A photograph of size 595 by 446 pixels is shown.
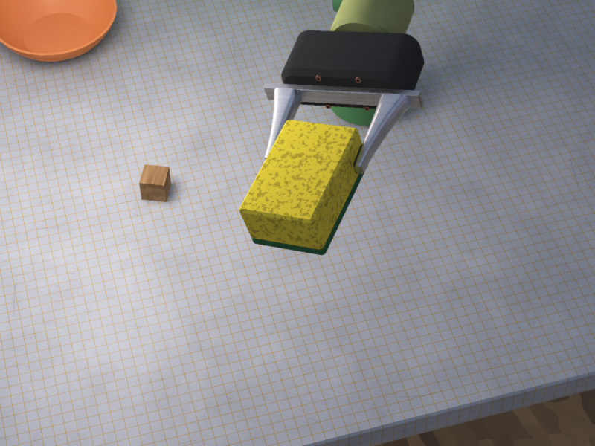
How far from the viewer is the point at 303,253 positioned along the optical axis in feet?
4.163

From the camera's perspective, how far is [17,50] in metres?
1.398

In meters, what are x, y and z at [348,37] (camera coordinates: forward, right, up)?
(1.069, 0.041, 0.150)

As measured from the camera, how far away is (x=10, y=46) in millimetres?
1402

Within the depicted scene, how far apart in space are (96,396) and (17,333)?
105mm

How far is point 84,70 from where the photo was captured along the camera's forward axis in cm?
143.3

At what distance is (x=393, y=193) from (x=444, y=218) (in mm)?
58

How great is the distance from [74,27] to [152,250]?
13.13 inches

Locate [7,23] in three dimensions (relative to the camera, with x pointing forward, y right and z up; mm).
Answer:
(1455, -321, 221)

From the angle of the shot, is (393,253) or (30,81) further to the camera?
(30,81)

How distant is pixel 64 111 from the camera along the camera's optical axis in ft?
4.574

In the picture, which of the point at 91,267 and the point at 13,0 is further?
the point at 13,0

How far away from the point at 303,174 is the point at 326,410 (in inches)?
10.43

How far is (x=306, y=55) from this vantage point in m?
1.068

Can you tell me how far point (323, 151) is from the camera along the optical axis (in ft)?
3.263

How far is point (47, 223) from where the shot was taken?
1.295 metres

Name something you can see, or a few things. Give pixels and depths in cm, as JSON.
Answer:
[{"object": "block", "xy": [155, 183], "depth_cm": 129.4}]

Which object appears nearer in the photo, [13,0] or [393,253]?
[393,253]
